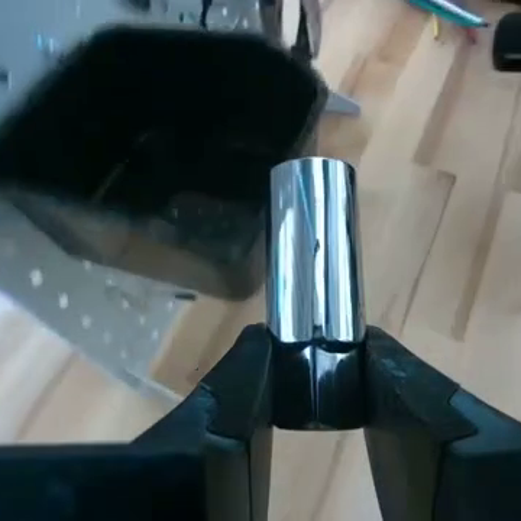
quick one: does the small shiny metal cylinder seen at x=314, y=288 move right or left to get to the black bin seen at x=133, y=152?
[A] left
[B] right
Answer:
A
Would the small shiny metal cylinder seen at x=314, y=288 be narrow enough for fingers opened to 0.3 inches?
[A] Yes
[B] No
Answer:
B
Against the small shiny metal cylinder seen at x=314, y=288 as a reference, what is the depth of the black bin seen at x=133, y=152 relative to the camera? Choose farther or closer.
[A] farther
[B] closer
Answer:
A
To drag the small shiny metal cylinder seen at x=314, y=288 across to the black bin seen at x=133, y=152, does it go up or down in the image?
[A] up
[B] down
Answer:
A
